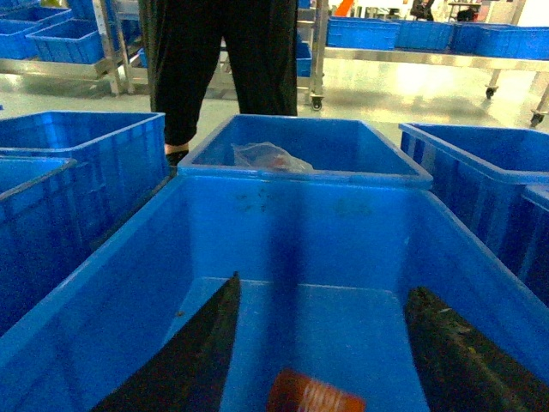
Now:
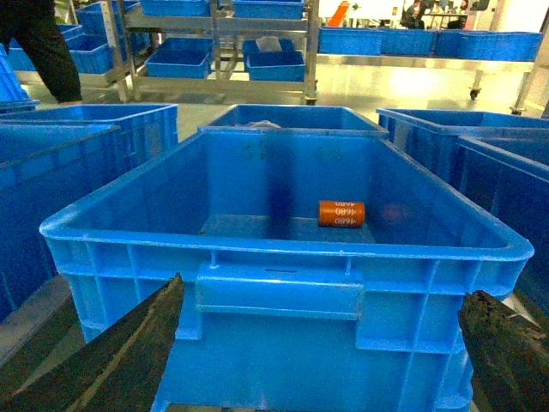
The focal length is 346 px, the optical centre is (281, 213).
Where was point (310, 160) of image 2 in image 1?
[326, 214]
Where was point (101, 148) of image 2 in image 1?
[45, 196]
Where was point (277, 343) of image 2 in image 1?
out of view
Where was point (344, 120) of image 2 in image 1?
[362, 140]
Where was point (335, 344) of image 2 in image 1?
out of view
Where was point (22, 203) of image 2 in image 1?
out of view
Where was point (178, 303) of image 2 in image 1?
on the gripper
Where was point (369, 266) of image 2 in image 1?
out of view
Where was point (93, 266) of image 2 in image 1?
out of view
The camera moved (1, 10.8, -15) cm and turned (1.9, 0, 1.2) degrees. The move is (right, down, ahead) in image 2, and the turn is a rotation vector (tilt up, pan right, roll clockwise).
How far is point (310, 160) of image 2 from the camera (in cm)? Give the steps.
Same point in image 1: (326, 214)
Lens distortion: small
With the camera's turn undone = (326, 214) rotated by (-1.9, 0, -1.2) degrees = (326, 225)
Shift in y = 225 - 160 = 65 px
Pixels from centre = 225 - 213 = 12 px
Depth = (focal length * move down - pixels from centre * move ahead) / shift = (346 * 10.8 - 12 * (-15)) / 65 = (3736.8 - (-180)) / 65 = 3916.8 / 65 = 60.3 cm
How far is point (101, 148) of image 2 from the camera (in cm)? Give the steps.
Same point in image 1: (45, 196)
Lens distortion: small
With the camera's turn undone = (45, 196) rotated by (-1.9, 0, -1.2) degrees = (45, 212)
Shift in y = 212 - 148 = 64 px
Pixels from centre = 212 - 213 = -1 px
Depth = (focal length * move down - pixels from centre * move ahead) / shift = (346 * 10.8 - (-1) * (-15)) / 64 = (3736.8 - 15) / 64 = 3721.8 / 64 = 58.2 cm
